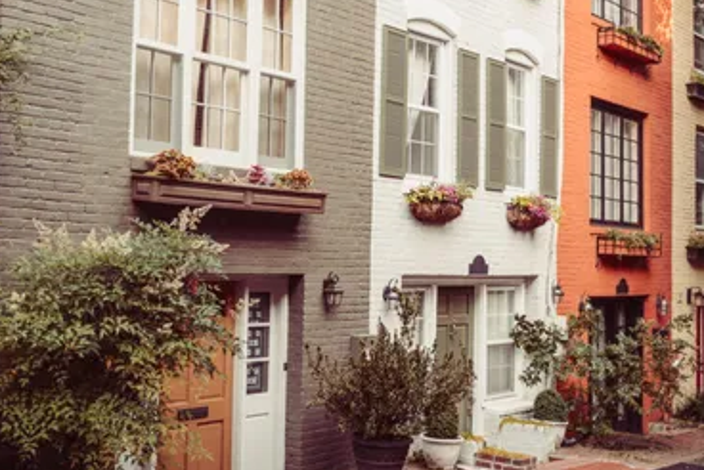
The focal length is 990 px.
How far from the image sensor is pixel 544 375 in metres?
13.5

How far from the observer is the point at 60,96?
26.8 ft

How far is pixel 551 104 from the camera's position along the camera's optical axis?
13927mm

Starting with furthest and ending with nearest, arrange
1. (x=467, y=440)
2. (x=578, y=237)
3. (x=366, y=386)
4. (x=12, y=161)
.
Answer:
(x=578, y=237) → (x=467, y=440) → (x=366, y=386) → (x=12, y=161)

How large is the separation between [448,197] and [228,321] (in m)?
3.19

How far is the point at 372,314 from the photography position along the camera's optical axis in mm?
11223

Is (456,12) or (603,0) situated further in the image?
(603,0)

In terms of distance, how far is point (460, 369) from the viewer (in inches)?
416

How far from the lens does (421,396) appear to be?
380 inches

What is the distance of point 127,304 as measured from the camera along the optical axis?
7210mm

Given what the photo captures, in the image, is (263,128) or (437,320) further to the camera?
(437,320)

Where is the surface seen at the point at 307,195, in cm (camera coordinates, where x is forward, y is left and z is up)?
(978, 44, 39)

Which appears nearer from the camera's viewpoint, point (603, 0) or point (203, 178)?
point (203, 178)

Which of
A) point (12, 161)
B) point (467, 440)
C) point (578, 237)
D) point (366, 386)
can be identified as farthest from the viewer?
point (578, 237)

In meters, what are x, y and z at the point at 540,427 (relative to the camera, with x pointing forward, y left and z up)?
(12.10, -2.31, -2.35)

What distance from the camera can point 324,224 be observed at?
1051 centimetres

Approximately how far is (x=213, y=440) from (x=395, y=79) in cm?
452

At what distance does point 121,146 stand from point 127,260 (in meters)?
1.65

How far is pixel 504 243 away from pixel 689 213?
232 inches

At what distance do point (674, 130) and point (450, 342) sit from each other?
6954mm

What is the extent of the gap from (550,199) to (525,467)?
13.9 feet

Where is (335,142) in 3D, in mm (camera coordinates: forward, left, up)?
(10645, 173, 1001)

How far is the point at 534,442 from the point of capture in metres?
12.1
